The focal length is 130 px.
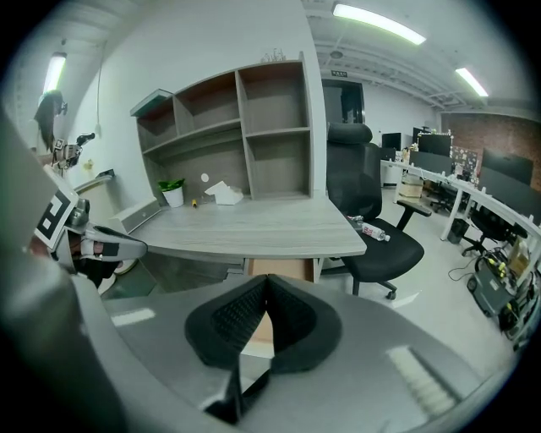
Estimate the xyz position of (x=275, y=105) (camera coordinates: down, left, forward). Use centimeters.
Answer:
(-50.2, -2.8, 49.4)

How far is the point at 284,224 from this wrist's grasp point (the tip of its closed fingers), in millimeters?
286

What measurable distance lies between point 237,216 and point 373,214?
3.442 ft

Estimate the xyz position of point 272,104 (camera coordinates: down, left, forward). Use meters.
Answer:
(-0.507, -0.012, 0.493)

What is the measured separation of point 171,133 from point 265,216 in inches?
30.06

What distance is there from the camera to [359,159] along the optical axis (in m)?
0.812

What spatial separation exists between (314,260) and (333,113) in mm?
4281

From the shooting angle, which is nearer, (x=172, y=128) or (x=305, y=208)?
(x=305, y=208)

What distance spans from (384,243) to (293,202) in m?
0.636

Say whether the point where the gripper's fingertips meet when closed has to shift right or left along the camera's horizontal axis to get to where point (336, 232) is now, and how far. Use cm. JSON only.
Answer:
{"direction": "right", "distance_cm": 18.4}

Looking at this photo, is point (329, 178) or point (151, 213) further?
point (329, 178)

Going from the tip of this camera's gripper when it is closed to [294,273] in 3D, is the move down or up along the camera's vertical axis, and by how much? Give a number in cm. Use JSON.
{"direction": "down", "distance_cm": 14.0}

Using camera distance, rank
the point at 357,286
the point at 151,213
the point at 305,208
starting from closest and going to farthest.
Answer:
1. the point at 305,208
2. the point at 151,213
3. the point at 357,286

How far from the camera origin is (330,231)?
32.7 centimetres

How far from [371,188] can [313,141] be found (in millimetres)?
708

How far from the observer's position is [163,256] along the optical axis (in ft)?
2.178

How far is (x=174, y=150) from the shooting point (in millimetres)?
615

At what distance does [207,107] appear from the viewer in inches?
20.03

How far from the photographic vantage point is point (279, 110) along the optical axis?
0.503 m

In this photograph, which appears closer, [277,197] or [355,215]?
[277,197]

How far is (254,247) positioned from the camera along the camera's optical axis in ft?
1.013

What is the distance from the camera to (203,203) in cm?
63.9

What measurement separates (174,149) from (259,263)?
792 millimetres

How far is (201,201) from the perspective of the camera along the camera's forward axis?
67.3cm

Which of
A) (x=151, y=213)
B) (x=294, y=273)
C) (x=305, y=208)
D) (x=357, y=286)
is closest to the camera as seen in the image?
(x=294, y=273)

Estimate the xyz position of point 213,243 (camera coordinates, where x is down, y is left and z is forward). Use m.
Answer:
(0.085, 0.158, 0.337)

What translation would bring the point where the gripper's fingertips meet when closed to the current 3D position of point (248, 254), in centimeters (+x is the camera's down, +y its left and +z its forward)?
(4.7, 4.5, 18.5)
